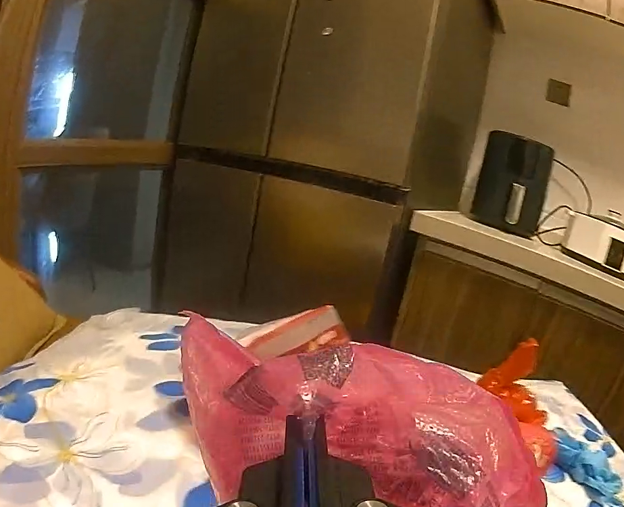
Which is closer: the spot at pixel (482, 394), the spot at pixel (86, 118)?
spot at pixel (482, 394)
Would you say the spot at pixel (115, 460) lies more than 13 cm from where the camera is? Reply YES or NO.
YES
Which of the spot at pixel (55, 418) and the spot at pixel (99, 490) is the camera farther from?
spot at pixel (55, 418)
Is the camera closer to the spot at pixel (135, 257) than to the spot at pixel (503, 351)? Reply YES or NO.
NO
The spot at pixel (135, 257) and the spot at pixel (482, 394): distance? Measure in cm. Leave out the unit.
133.3
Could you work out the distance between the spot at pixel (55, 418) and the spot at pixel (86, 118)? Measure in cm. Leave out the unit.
98.6
